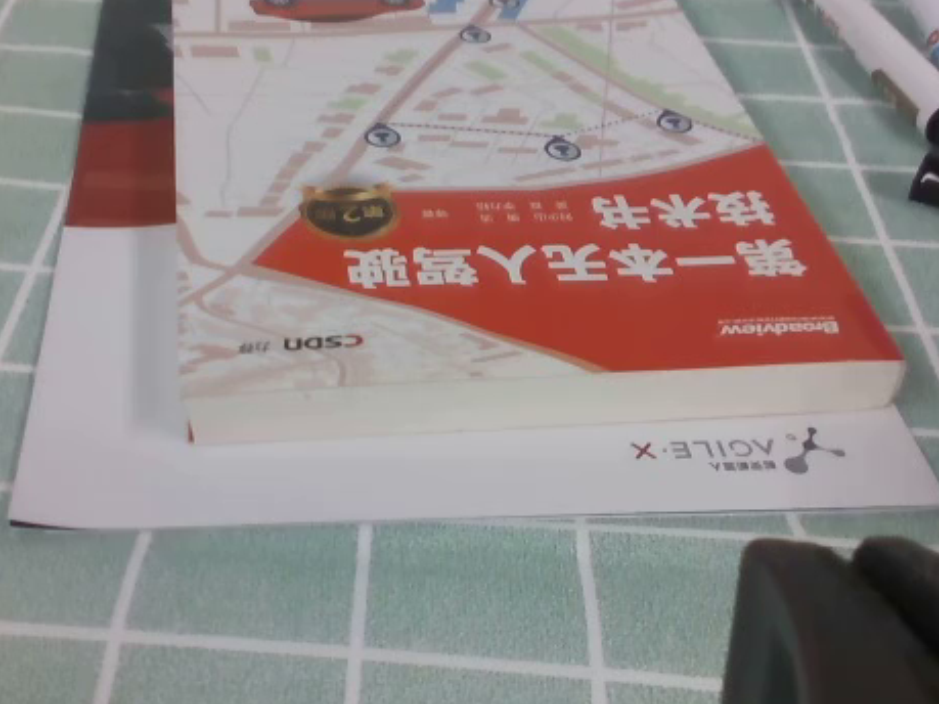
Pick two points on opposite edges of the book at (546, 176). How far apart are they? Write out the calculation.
Actual size: about 18.2 cm
Edge pixels: (178, 193), (779, 166)
Size in the image = sqrt((779 - 178)^2 + (193 - 166)^2) = 602 px
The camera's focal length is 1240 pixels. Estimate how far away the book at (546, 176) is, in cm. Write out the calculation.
Distance = focal length * actual size / size in the image = 1240 * 18.2 / 602 = 37.5 cm
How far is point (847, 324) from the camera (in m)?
0.32
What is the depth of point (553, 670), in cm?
26.2
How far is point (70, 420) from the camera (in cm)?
32.0
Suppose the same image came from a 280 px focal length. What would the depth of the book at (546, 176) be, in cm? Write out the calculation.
Distance = focal length * actual size / size in the image = 280 * 18.2 / 602 = 8.5 cm
